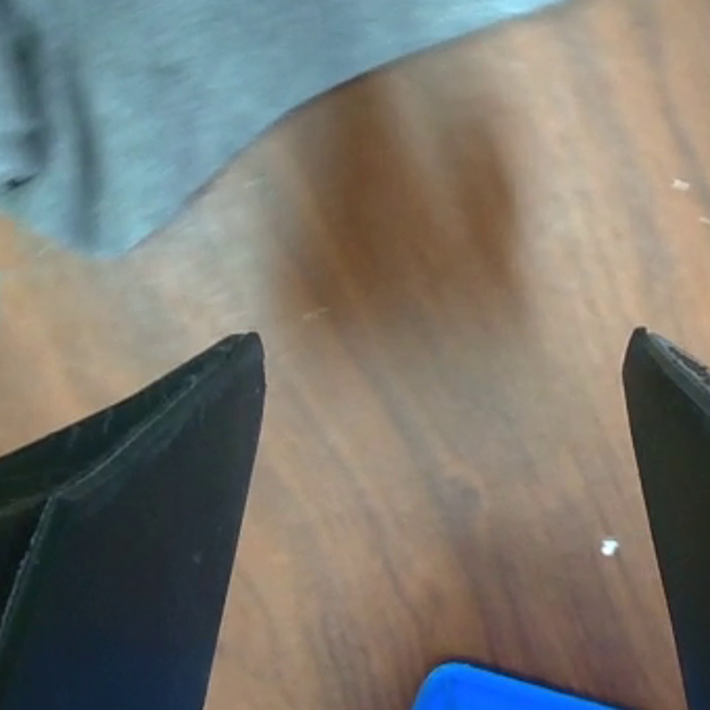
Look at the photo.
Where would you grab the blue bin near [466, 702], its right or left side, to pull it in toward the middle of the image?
left
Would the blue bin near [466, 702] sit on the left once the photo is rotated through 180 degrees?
yes
